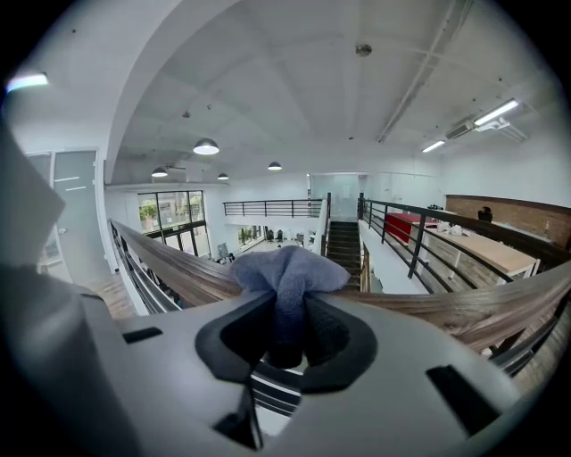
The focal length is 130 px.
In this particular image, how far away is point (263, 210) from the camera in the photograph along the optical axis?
296.65 inches

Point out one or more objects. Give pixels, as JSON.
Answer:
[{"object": "cloth", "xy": [286, 267]}, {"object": "handrail", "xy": [169, 263]}]

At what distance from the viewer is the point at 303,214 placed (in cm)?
692.7

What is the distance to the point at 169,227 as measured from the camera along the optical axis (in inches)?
217.61

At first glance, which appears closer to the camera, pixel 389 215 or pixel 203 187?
pixel 389 215

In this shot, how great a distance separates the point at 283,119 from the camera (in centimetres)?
375.7

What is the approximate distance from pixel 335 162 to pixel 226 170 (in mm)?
6022

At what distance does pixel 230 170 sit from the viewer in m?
7.344

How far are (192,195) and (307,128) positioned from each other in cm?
685.3

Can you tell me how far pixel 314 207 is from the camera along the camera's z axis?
6706 mm

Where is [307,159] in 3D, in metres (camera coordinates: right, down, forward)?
(0.989, -3.116, 5.927)

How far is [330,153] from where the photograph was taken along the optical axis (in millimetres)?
5476

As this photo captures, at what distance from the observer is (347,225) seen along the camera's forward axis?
5.723 metres

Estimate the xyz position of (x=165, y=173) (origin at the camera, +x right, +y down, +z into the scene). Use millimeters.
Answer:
(-4263, -1836, 3644)

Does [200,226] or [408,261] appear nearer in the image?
[408,261]

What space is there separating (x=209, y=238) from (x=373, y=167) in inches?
379.23

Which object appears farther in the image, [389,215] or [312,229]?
[312,229]

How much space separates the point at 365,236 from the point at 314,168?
150.97 inches
